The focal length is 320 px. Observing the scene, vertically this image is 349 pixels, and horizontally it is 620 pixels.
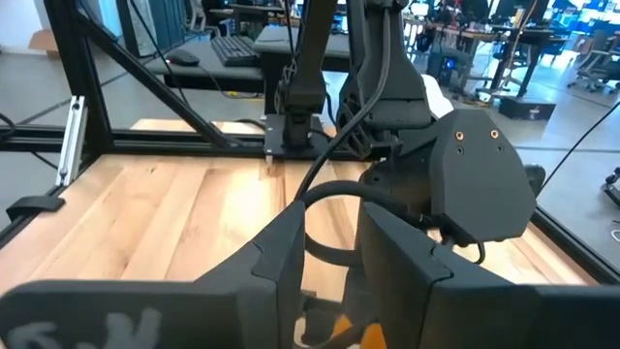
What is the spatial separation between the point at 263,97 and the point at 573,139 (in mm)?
3786

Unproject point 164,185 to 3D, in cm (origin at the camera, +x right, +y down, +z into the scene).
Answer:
(-22.9, 1.6, 50.2)

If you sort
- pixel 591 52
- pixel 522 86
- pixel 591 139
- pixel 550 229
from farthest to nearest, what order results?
pixel 591 52 → pixel 522 86 → pixel 591 139 → pixel 550 229

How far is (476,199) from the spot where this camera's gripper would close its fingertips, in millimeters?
107

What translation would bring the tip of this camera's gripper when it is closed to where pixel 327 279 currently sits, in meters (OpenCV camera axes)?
(0.013, 0.101, 0.253)

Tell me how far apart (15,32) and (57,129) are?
513.5 centimetres

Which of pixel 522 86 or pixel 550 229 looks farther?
pixel 522 86

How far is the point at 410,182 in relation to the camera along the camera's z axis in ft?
0.653

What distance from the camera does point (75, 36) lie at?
47.3 cm

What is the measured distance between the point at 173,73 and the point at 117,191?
52.9cm

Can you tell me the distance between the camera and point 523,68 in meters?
3.991

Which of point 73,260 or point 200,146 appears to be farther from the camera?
point 200,146

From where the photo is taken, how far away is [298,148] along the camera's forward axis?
60.3cm

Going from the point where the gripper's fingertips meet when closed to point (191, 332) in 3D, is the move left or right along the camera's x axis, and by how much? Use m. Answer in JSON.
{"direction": "left", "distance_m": 0.024}

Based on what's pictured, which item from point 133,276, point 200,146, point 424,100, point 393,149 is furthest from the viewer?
point 200,146

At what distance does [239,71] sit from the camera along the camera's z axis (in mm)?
943

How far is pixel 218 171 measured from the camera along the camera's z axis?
1.819 ft

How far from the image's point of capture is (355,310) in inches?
7.41

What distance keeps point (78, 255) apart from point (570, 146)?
159.34 inches

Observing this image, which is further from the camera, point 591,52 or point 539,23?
point 591,52

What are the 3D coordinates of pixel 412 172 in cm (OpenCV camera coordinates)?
(6.8, -0.3, 20.3)

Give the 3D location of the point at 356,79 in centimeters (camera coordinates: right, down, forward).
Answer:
(4.1, -8.0, 26.0)

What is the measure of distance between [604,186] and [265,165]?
300.8 centimetres

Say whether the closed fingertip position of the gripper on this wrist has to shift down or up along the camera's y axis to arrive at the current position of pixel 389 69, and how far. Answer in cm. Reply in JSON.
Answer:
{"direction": "up", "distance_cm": 10.9}

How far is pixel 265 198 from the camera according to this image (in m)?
0.495

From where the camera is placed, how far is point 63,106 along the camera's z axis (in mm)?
2912

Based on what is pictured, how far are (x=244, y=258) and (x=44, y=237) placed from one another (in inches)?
17.51
